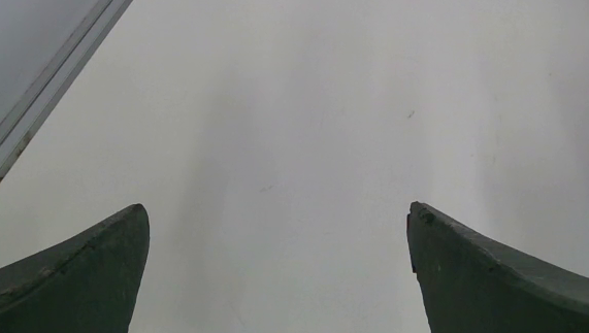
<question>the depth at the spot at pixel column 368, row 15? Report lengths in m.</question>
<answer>Approximately 0.371 m</answer>
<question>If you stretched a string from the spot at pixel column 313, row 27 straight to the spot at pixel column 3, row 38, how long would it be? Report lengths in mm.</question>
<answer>Approximately 240 mm</answer>
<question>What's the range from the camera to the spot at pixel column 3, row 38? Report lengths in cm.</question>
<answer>Approximately 32.8 cm</answer>
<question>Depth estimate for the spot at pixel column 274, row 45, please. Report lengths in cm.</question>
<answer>Approximately 34.5 cm</answer>
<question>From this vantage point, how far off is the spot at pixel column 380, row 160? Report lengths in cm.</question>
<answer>Approximately 28.9 cm</answer>
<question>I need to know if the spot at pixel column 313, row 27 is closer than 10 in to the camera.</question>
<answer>No</answer>
